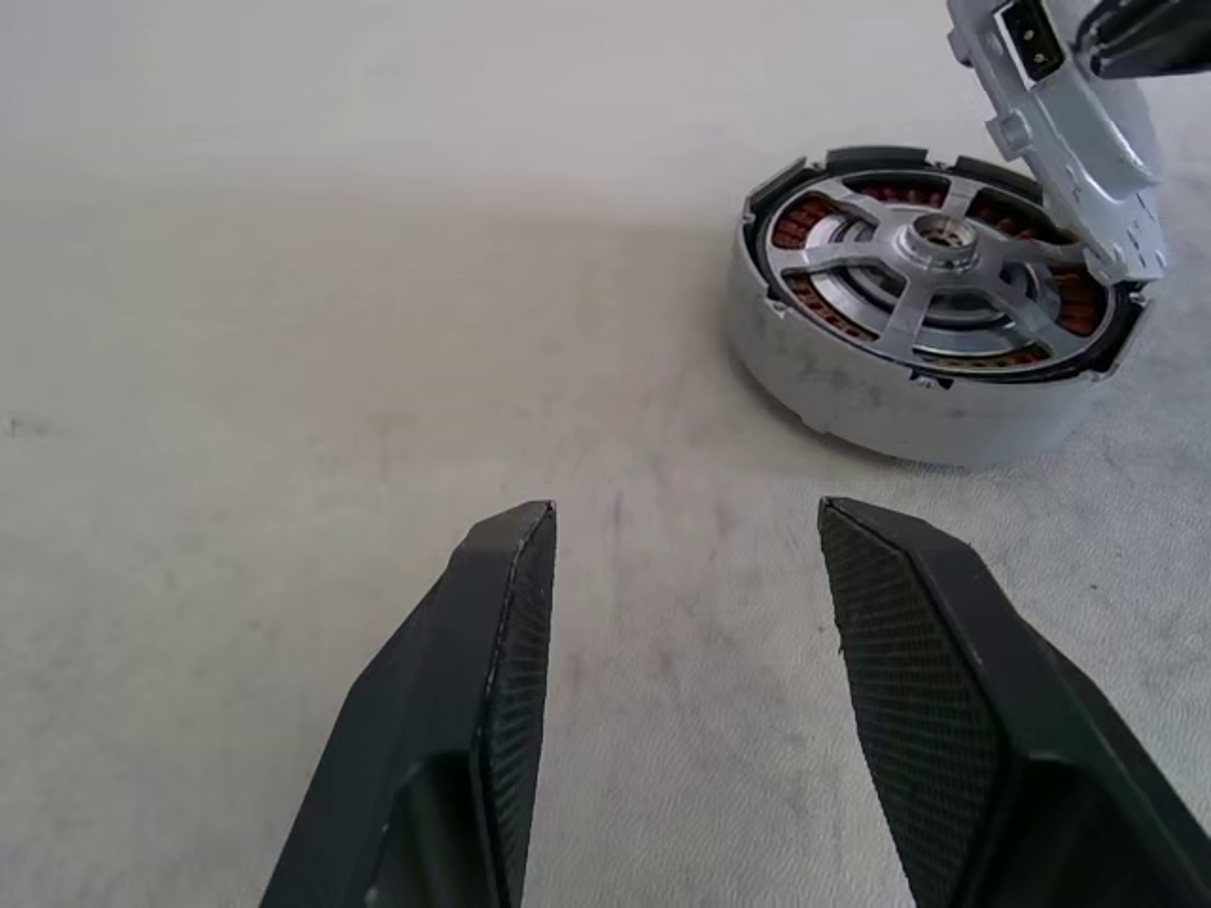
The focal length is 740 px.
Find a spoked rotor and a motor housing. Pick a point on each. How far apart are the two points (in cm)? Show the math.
Spoked rotor: pixel (924, 267), depth ≈ 16.1 cm
Motor housing: pixel (892, 405), depth ≈ 15.0 cm
Offset across the image ≈ 3.3 cm
Depth offset = 16.1 - 15.0 = 1.1 cm
Distance = sqrt(offset across the image^2 + depth offset^2) = sqrt(3.3^2 + 1.1^2) = 3.5 cm
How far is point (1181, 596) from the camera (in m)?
0.141
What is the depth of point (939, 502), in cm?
15.8
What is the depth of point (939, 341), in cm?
15.2
